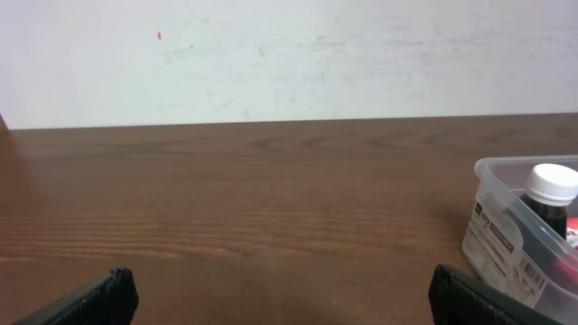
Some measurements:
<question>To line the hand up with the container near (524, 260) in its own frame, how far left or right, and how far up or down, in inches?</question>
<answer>Right 7.4 in, then down 3.5 in.</answer>
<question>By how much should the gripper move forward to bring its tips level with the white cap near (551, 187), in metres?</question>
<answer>Approx. 0.125 m.</answer>
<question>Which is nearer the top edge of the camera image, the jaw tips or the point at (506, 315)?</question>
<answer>The jaw tips.</answer>
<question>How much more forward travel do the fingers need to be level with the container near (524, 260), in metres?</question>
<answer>Approx. 0.108 m.</answer>
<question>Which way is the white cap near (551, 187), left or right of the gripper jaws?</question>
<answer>Right.</answer>
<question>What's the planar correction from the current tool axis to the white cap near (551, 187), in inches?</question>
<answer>Right 7.9 in, then down 1.4 in.</answer>
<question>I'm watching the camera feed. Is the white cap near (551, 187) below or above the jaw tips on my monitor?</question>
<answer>Above.</answer>
